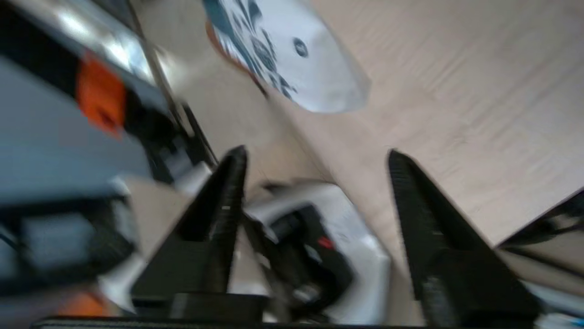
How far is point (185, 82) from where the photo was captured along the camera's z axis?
70.96 inches

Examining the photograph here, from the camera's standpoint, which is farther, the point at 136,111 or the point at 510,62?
the point at 136,111

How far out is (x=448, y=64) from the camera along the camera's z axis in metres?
0.286

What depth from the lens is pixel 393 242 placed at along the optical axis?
253mm

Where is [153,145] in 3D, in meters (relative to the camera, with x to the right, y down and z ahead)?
(-0.313, -0.047, 0.657)

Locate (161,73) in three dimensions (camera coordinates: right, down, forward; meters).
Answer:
(-0.879, -0.617, 1.954)

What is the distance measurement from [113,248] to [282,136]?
104.3 centimetres

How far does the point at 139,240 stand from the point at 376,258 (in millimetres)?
632

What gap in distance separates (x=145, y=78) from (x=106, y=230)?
166.6 centimetres

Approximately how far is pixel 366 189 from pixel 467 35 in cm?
18.4

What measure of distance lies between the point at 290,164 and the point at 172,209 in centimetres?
86.3

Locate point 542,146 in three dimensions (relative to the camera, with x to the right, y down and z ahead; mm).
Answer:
(193, -15, 223)

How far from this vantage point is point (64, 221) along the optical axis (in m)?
0.314

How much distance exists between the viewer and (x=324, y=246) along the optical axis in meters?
0.861

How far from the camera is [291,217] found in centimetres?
94.8

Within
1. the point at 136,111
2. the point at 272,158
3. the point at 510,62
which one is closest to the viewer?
the point at 510,62

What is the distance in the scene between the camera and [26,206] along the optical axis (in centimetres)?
29.1

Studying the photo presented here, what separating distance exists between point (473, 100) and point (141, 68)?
193.2 cm

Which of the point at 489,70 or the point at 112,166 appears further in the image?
the point at 112,166

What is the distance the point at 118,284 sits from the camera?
30.6 cm

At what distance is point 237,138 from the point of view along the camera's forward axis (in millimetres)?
1445

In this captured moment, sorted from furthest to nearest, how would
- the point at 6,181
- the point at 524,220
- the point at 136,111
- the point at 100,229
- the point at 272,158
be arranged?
the point at 272,158 > the point at 6,181 > the point at 136,111 > the point at 100,229 > the point at 524,220

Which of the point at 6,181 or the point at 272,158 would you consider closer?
the point at 6,181
